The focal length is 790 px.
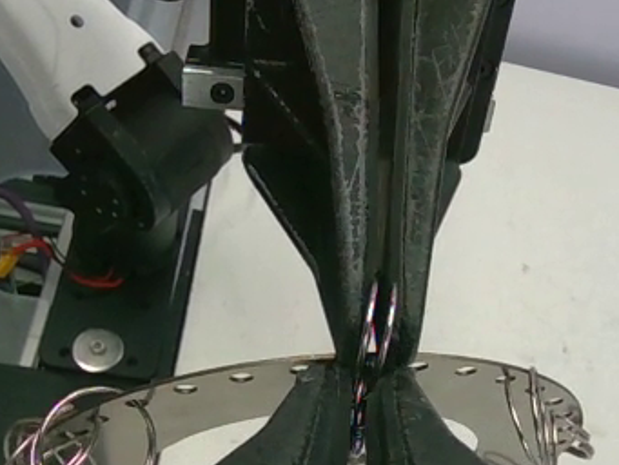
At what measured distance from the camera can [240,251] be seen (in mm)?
557

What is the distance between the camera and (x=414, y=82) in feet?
0.47

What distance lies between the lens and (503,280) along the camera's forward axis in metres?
0.58

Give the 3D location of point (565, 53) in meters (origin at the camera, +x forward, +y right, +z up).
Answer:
(0.738, 0.242, 0.168)

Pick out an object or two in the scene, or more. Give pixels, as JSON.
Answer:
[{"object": "keyring", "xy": [483, 384]}]

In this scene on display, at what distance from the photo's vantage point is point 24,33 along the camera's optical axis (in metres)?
0.41

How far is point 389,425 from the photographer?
0.11 meters

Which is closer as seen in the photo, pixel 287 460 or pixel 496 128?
pixel 287 460

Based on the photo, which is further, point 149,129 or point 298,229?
point 149,129

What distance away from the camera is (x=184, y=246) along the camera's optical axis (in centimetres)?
54.6

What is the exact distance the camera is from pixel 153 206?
42.5cm

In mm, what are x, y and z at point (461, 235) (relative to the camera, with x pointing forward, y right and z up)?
(601, 118, -3)

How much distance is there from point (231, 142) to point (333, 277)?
0.33 metres

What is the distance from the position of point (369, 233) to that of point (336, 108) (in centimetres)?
2.3

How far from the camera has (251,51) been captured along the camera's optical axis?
7.09 inches

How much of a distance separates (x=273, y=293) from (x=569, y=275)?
23.3 centimetres

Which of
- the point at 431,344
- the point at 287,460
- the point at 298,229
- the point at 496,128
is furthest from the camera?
the point at 496,128

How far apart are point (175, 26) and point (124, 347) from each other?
283mm
